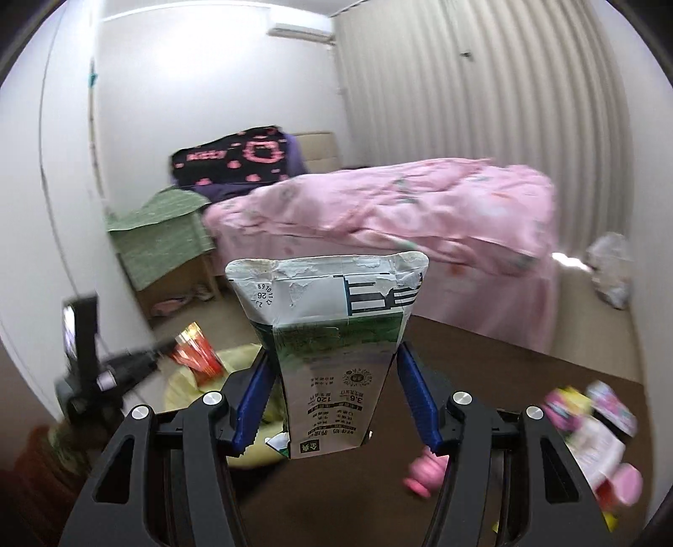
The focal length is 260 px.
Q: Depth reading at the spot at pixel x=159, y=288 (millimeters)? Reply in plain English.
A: Approximately 1643 mm.
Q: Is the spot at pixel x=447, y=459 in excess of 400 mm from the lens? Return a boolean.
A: false
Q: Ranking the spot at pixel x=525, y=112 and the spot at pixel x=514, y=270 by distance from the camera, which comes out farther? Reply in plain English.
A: Farther: the spot at pixel x=525, y=112
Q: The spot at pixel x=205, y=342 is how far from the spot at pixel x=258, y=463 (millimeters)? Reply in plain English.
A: Somewhere around 177 mm.
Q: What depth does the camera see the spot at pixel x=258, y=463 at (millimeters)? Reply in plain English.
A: Depth: 241 mm.
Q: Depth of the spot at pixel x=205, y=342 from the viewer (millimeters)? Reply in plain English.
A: Maybe 322 mm.
